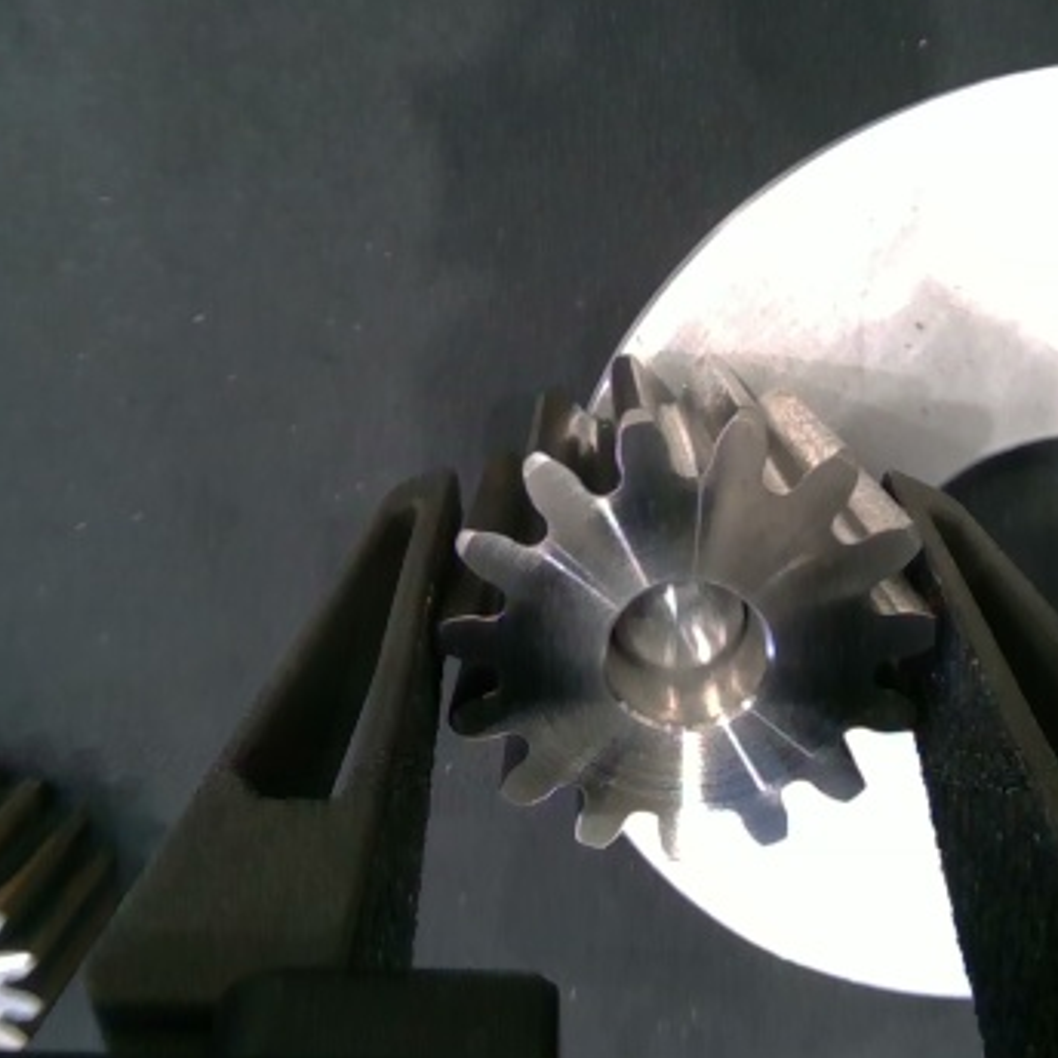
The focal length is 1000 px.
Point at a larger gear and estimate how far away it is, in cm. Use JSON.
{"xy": [699, 628], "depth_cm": 10.9}
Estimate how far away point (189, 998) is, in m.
0.06
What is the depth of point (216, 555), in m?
0.14
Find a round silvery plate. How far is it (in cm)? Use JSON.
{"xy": [982, 278], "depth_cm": 11.7}
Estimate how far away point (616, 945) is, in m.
0.17
